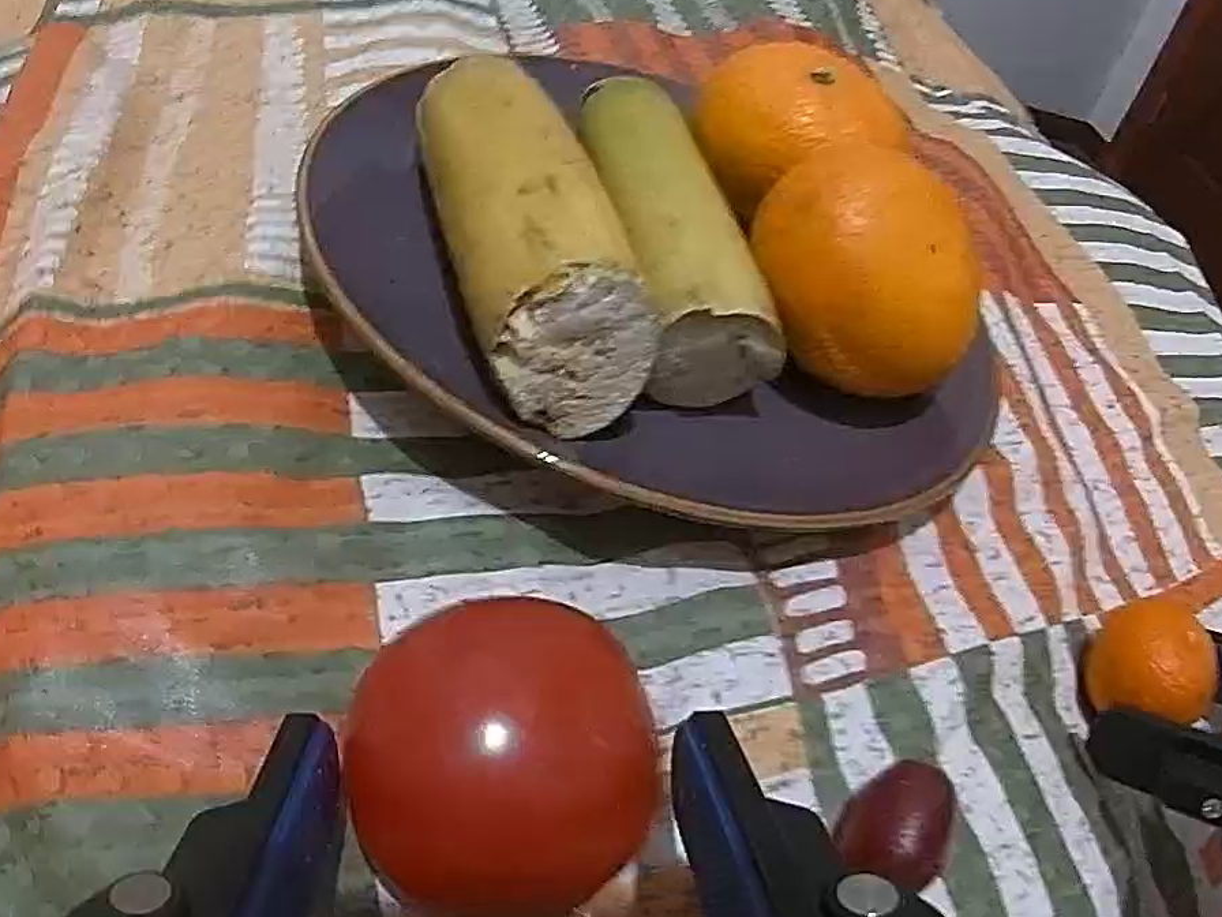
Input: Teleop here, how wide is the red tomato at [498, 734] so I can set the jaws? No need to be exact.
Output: 4 cm
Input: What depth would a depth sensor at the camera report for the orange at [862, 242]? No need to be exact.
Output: 17 cm
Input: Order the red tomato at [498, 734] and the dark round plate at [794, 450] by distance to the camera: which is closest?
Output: the red tomato
